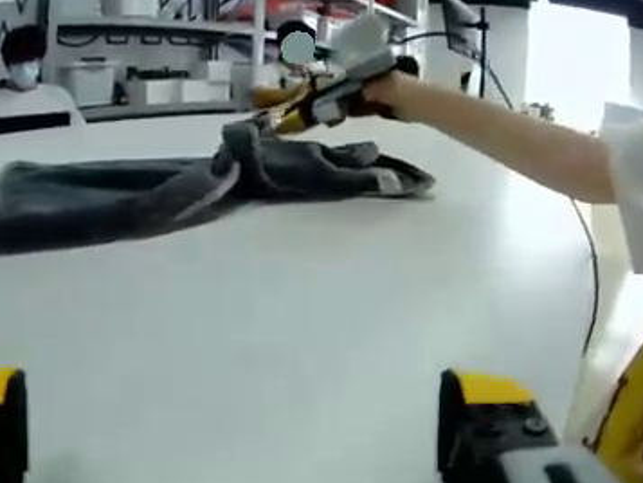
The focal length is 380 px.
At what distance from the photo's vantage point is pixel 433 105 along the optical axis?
17.37 inches

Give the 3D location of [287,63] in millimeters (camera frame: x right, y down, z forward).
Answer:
(-165, -980, 1943)

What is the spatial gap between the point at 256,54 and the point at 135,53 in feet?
2.94

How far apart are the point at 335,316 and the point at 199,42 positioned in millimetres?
2944

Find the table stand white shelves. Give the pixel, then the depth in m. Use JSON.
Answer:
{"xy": [170, 22], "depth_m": 1.855}

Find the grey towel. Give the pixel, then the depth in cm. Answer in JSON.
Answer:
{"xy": [170, 193], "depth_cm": 33.4}

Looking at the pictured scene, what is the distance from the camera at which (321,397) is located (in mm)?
170

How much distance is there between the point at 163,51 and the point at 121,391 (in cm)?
283.5

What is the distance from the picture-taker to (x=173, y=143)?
705 mm

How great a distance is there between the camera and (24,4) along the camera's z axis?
1514mm

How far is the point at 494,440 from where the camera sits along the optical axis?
75 mm

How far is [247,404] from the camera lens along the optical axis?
15.9 cm

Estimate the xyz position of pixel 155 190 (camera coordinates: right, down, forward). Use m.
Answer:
(-0.155, -0.047, 0.331)

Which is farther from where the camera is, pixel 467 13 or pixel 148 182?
pixel 467 13

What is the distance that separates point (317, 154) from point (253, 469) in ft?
1.26

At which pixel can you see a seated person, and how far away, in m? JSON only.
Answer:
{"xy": [24, 85], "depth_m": 1.137}

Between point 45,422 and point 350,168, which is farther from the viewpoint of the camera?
point 350,168

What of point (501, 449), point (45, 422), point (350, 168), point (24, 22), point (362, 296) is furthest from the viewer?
point (24, 22)

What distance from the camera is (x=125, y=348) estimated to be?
0.573ft

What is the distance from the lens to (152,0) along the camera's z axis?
175.1 cm
